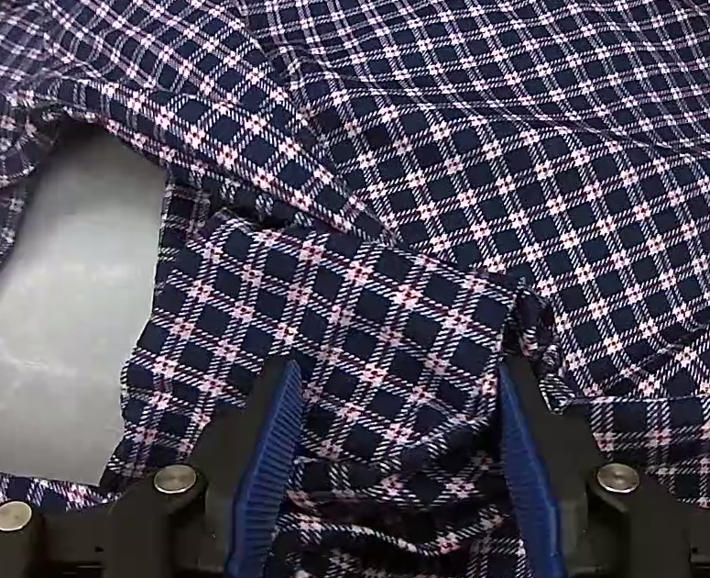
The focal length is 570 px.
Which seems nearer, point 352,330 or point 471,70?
point 352,330

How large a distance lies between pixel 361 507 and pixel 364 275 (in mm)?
56

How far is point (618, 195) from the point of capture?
0.518 ft

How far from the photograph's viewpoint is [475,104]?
17.9 centimetres

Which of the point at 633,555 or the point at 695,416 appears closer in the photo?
the point at 633,555

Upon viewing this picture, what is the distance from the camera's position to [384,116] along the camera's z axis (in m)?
0.17

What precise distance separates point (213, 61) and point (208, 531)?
139 millimetres

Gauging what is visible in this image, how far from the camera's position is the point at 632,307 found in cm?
14.9

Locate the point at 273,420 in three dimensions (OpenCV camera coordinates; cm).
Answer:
(-1.5, 2.4, 9.9)

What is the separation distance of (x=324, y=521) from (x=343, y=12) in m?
0.18

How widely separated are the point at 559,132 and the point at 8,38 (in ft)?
0.72

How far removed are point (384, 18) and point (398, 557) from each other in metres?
0.18

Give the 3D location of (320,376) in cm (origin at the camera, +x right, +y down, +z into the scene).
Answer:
(-0.9, 2.2, 13.9)

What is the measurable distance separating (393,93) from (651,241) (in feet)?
0.31

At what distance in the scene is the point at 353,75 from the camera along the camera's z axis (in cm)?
18.9

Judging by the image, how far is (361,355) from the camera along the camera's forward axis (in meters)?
0.14

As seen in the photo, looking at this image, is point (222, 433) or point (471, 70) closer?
point (222, 433)

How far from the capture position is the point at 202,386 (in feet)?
0.46

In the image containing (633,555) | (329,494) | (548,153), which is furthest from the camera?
(548,153)

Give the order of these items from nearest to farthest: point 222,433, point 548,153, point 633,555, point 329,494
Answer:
point 633,555 < point 222,433 < point 329,494 < point 548,153

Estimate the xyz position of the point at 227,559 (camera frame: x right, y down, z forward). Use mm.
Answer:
(-17, 37, 69)

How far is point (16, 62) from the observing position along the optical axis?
184mm

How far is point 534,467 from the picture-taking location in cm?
8.5
